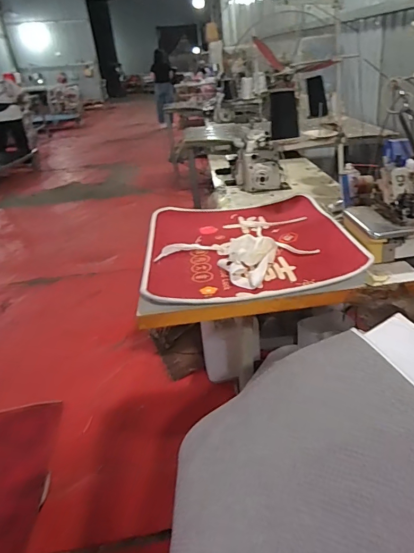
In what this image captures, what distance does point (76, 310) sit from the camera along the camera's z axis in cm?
251.8

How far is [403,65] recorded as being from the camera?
2052mm

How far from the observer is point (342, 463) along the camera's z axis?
539 mm

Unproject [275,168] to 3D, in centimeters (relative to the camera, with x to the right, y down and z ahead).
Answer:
(29.8, -46.1, 163.3)

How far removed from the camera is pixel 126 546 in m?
1.245

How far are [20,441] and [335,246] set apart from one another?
109.8 cm

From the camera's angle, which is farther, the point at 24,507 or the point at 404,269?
the point at 24,507

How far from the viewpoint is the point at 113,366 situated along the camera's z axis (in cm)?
195.6

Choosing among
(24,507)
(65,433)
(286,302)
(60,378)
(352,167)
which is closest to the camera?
(286,302)

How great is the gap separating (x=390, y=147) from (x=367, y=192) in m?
0.151

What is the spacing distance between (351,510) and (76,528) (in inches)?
42.03

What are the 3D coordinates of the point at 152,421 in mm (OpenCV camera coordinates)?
(-198, 553, 1607)

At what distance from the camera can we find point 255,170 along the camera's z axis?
1583 mm

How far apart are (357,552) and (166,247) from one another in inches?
34.19

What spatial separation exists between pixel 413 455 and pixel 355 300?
49.9cm

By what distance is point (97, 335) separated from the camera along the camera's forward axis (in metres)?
2.329

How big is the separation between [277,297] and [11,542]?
87.1 cm

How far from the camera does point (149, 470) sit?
56.28 inches

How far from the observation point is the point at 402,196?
3.240ft

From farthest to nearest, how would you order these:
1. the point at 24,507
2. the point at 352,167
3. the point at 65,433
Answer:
the point at 65,433, the point at 352,167, the point at 24,507

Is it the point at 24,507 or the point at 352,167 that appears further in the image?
the point at 352,167

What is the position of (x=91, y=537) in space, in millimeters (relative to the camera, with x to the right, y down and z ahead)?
(-331, 765, 1277)

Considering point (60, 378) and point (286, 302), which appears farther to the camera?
point (60, 378)
